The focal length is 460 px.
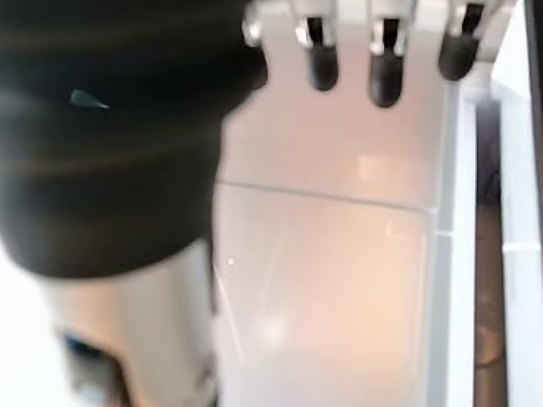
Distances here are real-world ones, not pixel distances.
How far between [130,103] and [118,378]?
0.045 m

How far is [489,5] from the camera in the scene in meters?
0.135

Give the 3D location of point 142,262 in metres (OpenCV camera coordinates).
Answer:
(-0.019, 0.009, 0.073)

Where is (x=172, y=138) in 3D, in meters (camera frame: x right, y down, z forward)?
(-0.014, -0.009, 0.067)

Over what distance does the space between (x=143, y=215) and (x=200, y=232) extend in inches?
0.42

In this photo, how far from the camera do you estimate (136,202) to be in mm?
70

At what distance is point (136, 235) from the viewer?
2.82 inches

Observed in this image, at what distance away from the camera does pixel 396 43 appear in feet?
0.561

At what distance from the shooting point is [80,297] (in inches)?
2.87

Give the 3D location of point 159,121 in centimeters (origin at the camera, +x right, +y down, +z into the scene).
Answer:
(-1.5, -1.1, 6.5)

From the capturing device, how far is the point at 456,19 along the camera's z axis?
142mm

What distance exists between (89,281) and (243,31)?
43 mm

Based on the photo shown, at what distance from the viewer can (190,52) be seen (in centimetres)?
6.2

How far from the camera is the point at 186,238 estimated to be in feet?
0.249

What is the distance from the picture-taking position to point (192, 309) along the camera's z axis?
81mm

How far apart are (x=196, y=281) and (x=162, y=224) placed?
13 millimetres
